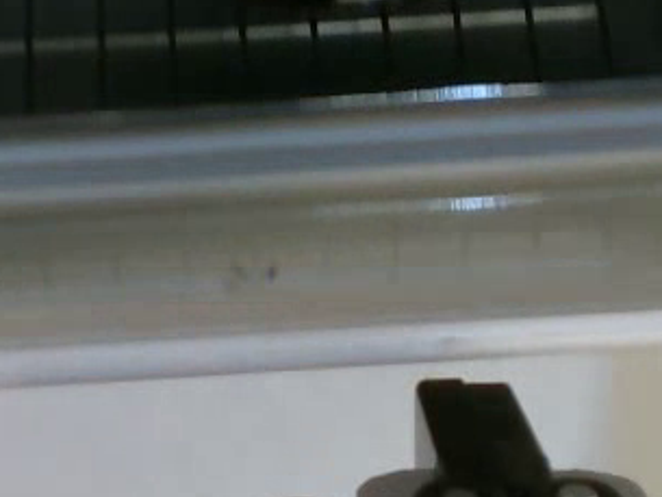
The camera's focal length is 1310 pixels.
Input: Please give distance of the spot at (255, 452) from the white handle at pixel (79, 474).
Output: 5.7 centimetres
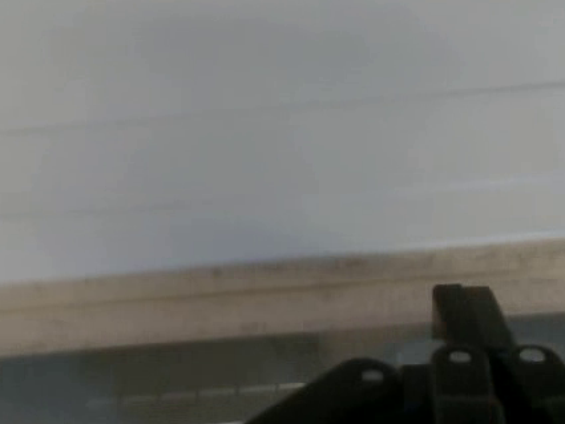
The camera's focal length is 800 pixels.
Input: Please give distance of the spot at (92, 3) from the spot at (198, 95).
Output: 5.7 centimetres
